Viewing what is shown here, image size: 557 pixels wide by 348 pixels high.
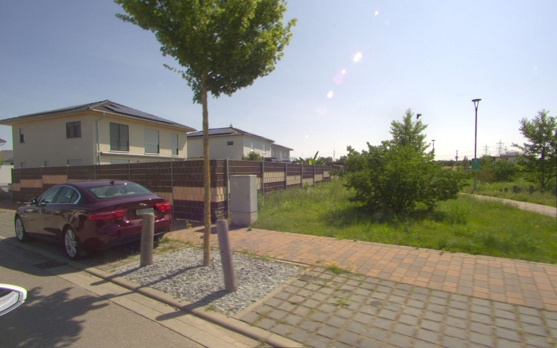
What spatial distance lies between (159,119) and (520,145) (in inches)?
1121

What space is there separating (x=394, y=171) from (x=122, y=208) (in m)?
6.38

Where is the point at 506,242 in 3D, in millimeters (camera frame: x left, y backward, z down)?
(-4083, -5111, 1088)

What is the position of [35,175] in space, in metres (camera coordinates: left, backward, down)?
(12.84, -15.05, -0.18)

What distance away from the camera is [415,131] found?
15.7 metres

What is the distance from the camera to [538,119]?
18046 millimetres

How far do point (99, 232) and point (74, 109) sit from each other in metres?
21.0

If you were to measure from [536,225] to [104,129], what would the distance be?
24566mm

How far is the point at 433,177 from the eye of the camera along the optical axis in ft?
24.6

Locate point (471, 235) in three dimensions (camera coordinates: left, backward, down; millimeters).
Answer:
(-3970, -5873, 1108)

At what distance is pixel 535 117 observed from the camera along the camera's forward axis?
59.1ft

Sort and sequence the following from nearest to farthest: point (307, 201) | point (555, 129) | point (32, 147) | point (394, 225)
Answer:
point (394, 225), point (307, 201), point (555, 129), point (32, 147)

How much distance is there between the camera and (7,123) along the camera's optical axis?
2409 centimetres

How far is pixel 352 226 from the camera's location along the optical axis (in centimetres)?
715

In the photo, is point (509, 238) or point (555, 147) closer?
point (509, 238)

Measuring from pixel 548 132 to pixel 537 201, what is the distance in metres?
9.05

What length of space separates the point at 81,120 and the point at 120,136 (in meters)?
2.70

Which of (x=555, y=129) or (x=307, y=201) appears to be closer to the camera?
(x=307, y=201)

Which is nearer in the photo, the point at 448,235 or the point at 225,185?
the point at 448,235

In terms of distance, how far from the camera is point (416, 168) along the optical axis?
862 centimetres

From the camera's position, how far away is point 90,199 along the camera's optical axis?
5.26m

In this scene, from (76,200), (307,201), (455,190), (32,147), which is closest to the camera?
(76,200)

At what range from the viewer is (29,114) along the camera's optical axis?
23.0 m
